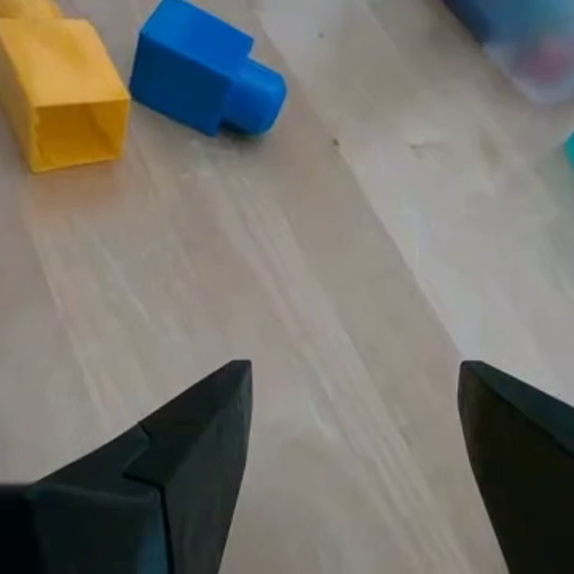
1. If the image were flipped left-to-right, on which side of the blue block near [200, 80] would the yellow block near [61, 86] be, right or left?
right
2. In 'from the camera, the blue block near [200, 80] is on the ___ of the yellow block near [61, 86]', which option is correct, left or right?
right
